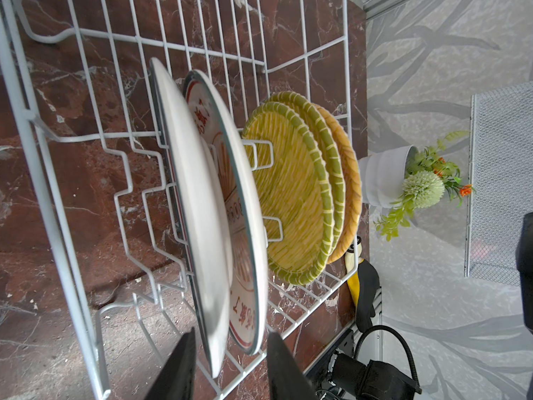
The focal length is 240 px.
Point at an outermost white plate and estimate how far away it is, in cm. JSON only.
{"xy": [248, 229], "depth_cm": 10.9}
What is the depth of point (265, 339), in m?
0.389
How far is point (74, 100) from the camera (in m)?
0.210
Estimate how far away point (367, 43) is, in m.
0.654
